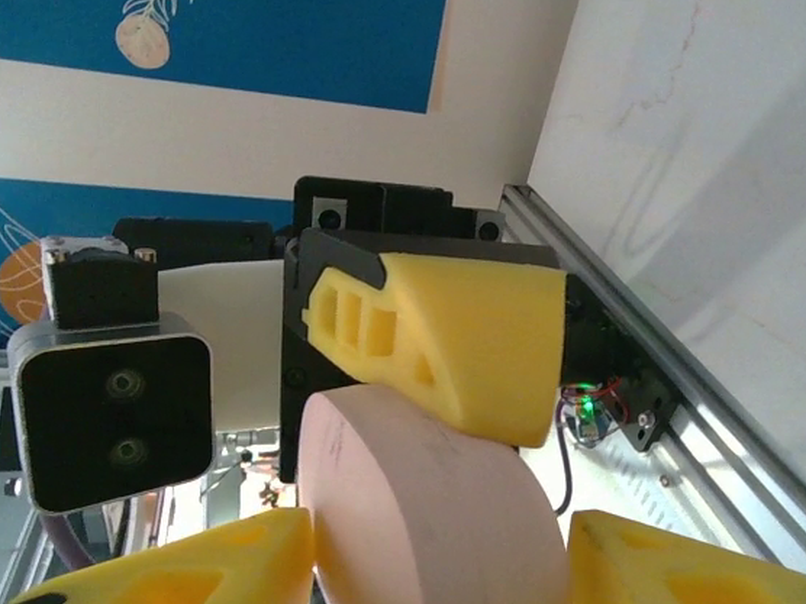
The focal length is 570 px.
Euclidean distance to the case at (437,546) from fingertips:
0.025 meters
